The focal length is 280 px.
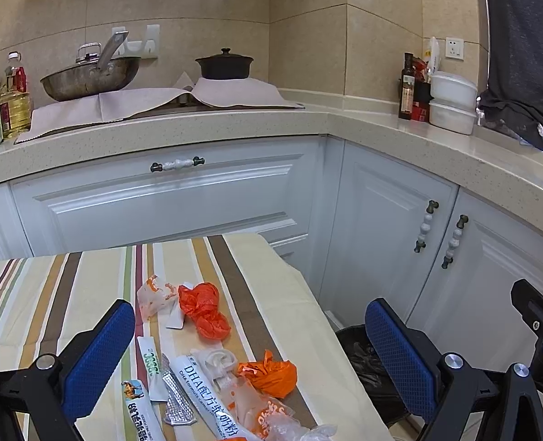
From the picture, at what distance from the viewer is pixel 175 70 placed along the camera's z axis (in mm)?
961

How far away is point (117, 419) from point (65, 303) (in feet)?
0.726

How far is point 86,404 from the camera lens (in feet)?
0.196

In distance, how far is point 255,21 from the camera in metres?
1.014

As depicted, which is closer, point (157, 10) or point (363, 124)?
point (363, 124)

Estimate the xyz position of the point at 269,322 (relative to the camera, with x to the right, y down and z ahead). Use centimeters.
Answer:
(-0.1, 13.4, 35.6)

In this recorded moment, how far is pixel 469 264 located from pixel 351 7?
796mm

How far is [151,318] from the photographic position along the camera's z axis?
1.116 ft

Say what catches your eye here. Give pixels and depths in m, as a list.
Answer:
- orange wrapper (271, 378): 0.246 m
- black pot (224, 66): 0.766 m
- silver strip (178, 401): 0.227 m
- wok (91, 76): 0.533 m
- striped tablecloth (23, 294): 0.327 m
- orange crumpled bag (205, 310): 0.316 m

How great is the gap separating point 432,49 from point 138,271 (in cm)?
116.5

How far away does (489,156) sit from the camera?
0.438 meters

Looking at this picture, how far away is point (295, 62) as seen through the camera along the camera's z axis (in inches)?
38.18

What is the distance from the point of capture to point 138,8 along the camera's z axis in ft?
2.496

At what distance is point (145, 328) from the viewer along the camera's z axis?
12.72 inches

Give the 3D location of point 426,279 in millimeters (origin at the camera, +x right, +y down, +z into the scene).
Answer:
(353, 131, 557)

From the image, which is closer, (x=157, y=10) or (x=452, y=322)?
(x=452, y=322)

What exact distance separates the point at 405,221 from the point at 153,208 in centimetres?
57.1

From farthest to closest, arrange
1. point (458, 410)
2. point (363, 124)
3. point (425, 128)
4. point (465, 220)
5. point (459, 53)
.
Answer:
point (459, 53), point (425, 128), point (363, 124), point (465, 220), point (458, 410)
